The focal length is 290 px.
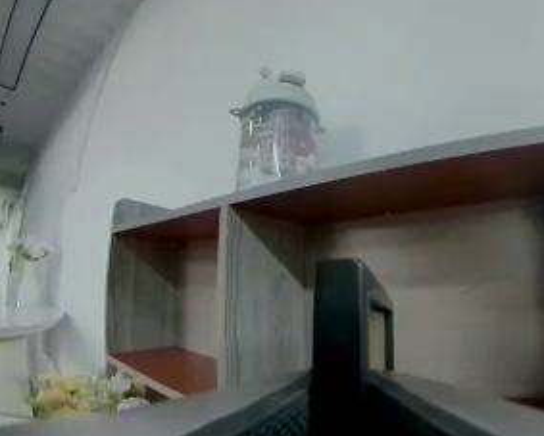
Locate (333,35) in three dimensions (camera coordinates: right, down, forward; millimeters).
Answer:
(91, -314, 446)

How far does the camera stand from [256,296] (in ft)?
1.00

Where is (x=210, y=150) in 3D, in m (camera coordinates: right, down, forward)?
(-0.125, -0.134, 0.590)

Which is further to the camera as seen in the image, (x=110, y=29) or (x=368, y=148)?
(x=110, y=29)

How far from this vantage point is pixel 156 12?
4.080 feet

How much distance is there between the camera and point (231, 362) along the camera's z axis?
26.5cm

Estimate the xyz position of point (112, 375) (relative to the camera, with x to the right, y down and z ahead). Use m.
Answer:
(-0.272, 0.249, 0.431)

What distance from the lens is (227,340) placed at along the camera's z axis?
267 mm

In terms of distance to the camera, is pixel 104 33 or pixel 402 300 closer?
pixel 402 300

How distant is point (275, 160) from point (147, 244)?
350 millimetres

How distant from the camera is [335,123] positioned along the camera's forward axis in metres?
0.40

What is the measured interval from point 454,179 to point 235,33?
66.7cm

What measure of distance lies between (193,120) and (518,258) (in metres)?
0.67

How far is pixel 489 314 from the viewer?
224 mm

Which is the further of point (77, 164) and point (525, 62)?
point (77, 164)

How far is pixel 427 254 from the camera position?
0.915 feet

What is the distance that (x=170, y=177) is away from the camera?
2.218 ft

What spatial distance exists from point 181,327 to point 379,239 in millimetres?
410

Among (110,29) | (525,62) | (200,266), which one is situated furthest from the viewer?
(110,29)

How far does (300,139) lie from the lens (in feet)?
1.02

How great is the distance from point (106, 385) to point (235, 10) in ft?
2.81

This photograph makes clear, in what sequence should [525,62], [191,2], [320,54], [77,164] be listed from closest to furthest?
[525,62] < [320,54] < [191,2] < [77,164]

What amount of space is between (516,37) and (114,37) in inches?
90.18
